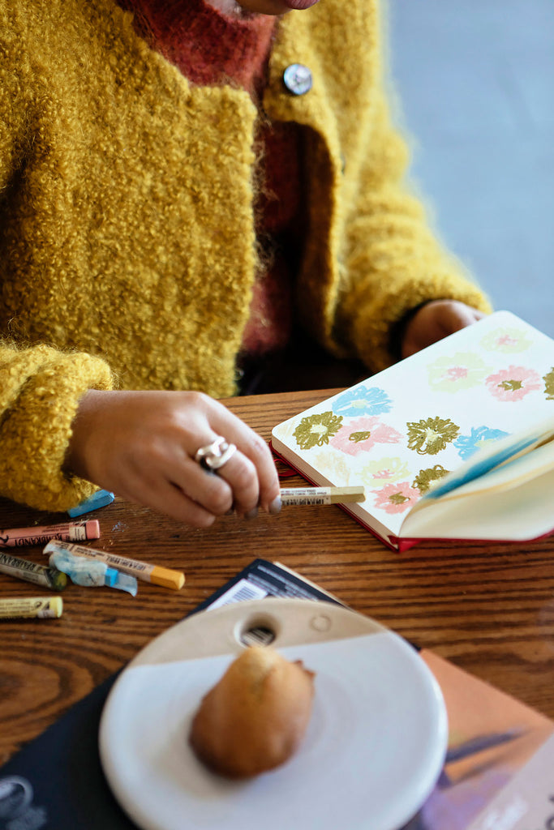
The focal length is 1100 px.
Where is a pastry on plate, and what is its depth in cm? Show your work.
Position in the image: (252, 714)
Opposite edges: (211, 768), (298, 661)
Size in pixels = sqrt((298 - 211)**2 + (768 - 661)**2) = 138 px
True size ~ 6.0 cm
Distance = focal length * true size / size in pixels = 1100 * 6.0 / 138 = 47.8 cm
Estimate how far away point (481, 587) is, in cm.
58.2
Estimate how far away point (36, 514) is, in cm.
64.5
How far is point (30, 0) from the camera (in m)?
0.696
